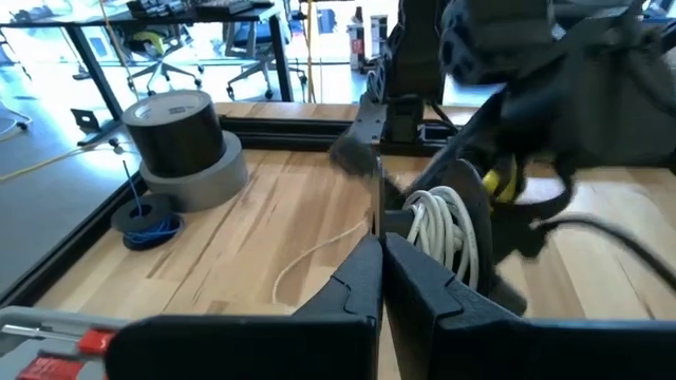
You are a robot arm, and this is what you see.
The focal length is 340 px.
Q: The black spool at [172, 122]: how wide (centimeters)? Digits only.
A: 10.1
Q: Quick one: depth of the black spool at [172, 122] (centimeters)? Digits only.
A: 39.4
